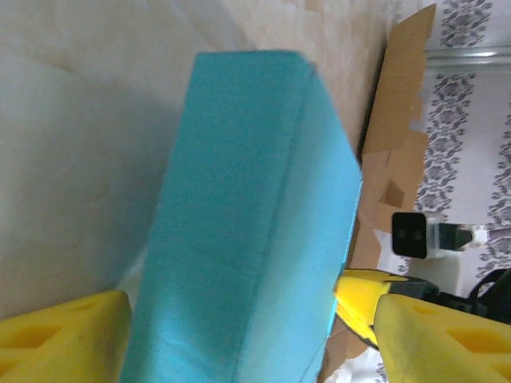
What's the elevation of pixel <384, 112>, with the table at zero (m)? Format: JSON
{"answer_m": 0.021}
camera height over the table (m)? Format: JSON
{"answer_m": 0.083}
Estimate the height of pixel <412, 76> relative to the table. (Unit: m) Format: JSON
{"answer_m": 0.042}
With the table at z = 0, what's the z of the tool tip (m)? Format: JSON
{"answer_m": 0.041}
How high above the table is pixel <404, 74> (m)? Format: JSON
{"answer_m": 0.033}
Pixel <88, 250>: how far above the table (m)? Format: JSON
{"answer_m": 0.000}
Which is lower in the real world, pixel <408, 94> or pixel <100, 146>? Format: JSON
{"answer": "pixel <100, 146>"}
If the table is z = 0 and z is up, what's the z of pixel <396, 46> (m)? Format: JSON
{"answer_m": 0.018}
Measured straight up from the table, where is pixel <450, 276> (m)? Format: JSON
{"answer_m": 0.103}
